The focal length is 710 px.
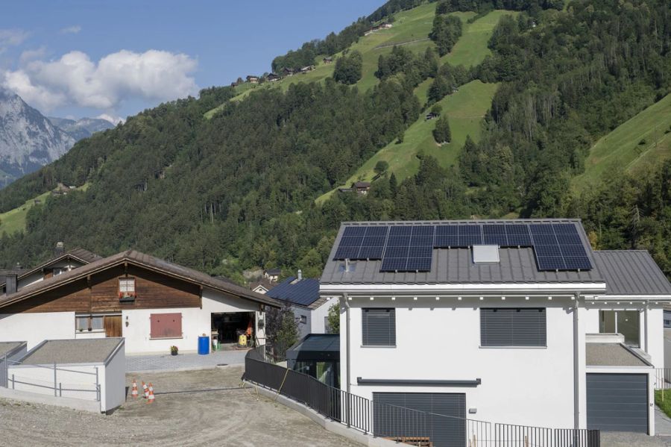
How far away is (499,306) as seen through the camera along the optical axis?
782 inches

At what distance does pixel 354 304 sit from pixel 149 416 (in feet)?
21.3

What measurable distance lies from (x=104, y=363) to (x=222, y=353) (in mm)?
12261

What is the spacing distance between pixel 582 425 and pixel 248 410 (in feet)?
30.5

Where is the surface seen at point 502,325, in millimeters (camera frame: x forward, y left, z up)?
(19844, -4668, -2848)

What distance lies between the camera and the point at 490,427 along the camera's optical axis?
1956cm

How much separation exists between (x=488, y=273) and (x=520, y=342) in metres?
2.09

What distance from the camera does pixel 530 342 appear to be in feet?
64.7

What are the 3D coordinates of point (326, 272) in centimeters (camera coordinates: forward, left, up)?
(2089, 25, -142)

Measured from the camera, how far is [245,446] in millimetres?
16797

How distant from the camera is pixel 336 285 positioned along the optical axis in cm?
2020

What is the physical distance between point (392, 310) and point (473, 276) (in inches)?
97.5

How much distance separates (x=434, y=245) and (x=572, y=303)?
436cm

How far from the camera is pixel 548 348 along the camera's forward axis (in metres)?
19.6

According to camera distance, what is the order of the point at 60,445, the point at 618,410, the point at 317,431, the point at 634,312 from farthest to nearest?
1. the point at 634,312
2. the point at 618,410
3. the point at 317,431
4. the point at 60,445

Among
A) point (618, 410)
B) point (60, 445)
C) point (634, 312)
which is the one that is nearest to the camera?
point (60, 445)

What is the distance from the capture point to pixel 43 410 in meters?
18.7

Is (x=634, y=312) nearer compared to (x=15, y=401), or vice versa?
(x=15, y=401)

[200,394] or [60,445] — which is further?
[200,394]

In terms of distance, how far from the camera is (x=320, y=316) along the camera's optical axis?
57.2m

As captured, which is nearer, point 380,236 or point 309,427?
point 309,427

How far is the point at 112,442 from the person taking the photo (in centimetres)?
1630

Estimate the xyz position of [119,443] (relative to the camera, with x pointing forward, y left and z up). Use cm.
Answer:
(1631, 495, -504)
